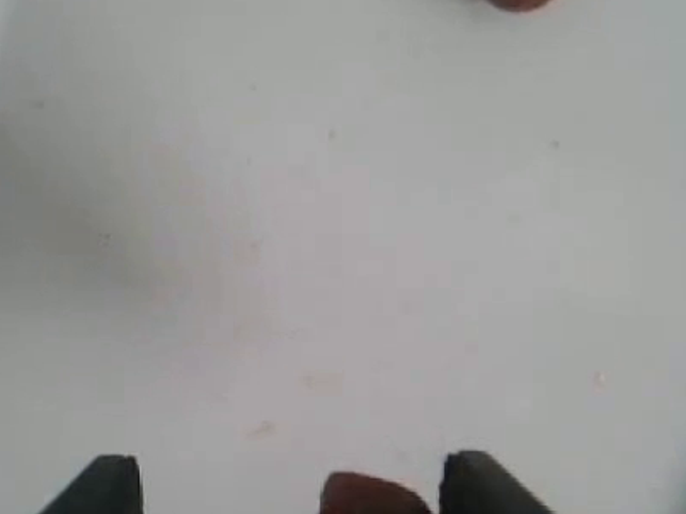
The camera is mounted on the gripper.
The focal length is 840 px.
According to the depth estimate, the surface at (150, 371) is 174 mm from the camera.
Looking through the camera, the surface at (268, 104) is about 163 mm away.
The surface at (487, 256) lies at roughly 162 mm from the camera.
